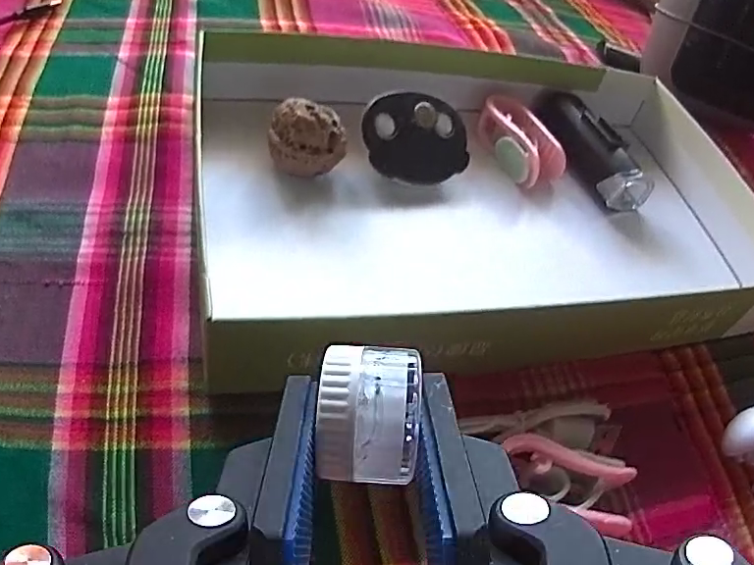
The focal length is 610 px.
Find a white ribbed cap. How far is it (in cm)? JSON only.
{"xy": [369, 415], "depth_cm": 10.7}
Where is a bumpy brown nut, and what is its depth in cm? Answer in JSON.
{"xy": [305, 134], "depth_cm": 21.7}
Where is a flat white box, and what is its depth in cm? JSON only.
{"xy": [460, 260], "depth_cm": 22.1}
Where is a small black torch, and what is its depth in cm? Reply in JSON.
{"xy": [599, 154], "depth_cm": 25.9}
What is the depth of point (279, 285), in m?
0.20
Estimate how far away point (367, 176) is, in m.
0.24
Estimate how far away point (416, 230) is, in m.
0.23
